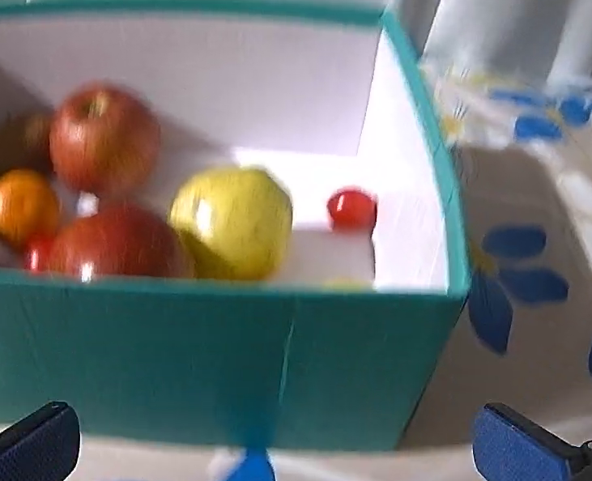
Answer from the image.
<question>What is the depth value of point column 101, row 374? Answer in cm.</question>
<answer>Approx. 20.0 cm</answer>
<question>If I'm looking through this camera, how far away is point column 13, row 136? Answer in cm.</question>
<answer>Approx. 32.7 cm</answer>
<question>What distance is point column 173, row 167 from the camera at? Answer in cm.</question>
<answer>Approx. 37.0 cm</answer>
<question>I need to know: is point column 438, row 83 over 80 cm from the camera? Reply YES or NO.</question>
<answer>NO</answer>
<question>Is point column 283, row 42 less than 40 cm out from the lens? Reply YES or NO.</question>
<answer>YES</answer>
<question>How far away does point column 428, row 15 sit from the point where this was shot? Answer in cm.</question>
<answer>Approx. 48.3 cm</answer>
